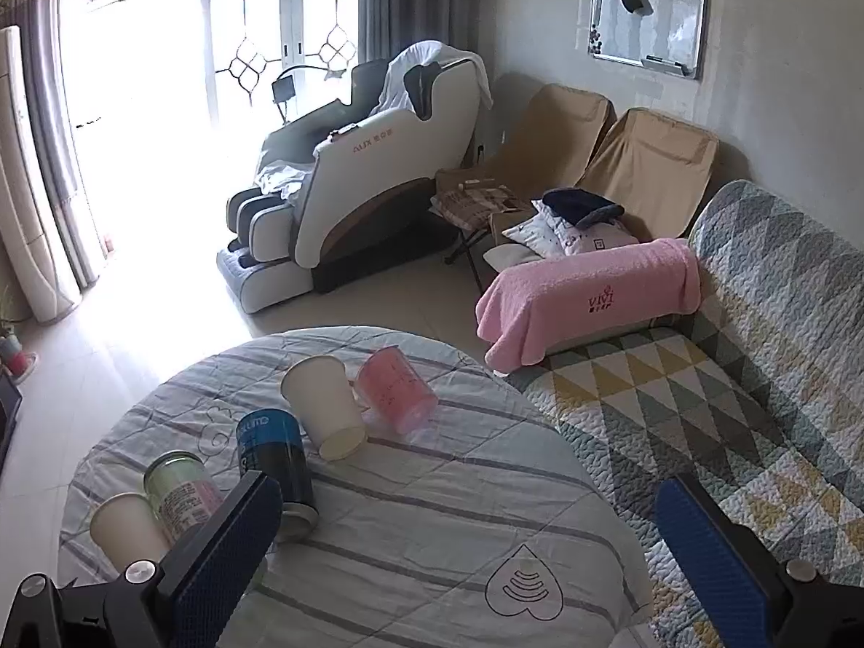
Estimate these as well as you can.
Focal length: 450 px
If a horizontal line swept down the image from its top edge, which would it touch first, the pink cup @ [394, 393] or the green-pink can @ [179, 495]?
The pink cup
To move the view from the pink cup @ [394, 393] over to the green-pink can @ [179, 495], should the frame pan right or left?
Left
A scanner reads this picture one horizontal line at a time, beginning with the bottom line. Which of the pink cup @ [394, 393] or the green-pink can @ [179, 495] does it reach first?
The green-pink can
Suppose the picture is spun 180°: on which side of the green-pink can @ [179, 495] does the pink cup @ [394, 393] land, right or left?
Left
